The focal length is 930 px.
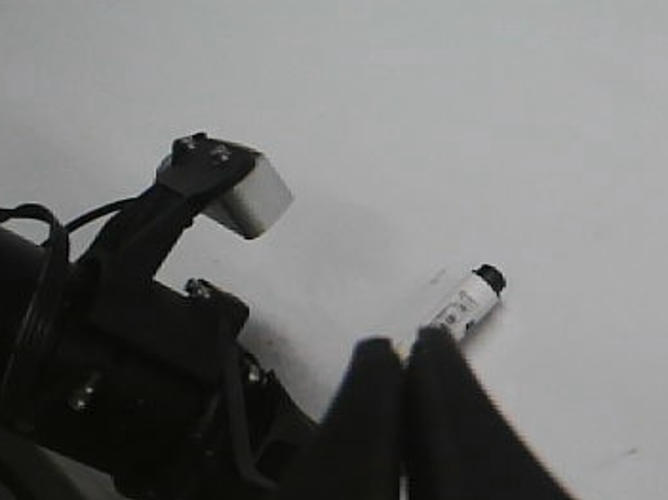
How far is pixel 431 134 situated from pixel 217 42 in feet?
0.567

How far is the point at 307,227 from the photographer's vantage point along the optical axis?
1.512ft

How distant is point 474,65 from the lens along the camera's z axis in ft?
1.486

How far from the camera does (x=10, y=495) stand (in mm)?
674

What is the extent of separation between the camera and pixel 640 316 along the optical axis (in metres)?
0.359

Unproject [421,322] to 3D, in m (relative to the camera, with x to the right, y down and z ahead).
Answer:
(0.038, 0.031, 0.406)

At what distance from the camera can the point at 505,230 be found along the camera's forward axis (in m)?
0.405

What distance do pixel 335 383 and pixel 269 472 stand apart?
95mm

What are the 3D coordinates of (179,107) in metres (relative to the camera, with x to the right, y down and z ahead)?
(-0.090, -0.083, 0.546)

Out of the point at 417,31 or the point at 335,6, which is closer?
the point at 417,31

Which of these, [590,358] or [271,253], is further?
[271,253]

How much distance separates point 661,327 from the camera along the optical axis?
353 mm

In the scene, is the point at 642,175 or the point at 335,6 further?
the point at 335,6

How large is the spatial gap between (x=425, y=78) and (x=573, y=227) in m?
0.121

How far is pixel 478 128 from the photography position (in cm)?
43.5

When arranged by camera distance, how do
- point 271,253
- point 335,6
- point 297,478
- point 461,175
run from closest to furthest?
point 297,478 < point 461,175 < point 271,253 < point 335,6

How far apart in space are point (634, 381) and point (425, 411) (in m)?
0.278

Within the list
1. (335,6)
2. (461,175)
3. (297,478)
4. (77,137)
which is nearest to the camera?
(297,478)

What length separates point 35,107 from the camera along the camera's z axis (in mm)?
614

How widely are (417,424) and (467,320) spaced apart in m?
0.302

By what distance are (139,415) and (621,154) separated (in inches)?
8.73

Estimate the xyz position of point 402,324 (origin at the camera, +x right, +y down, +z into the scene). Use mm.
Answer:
(30, 32, 410)

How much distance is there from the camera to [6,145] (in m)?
0.608
